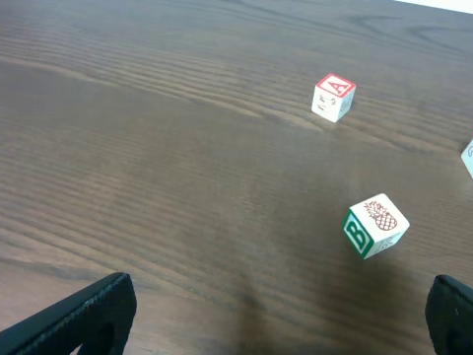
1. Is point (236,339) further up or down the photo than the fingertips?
down
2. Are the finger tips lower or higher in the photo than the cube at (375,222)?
lower
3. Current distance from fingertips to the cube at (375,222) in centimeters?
approximately 13.4 centimetres
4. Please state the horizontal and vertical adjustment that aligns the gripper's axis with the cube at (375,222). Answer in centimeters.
6.5 centimetres right, 4.7 centimetres down
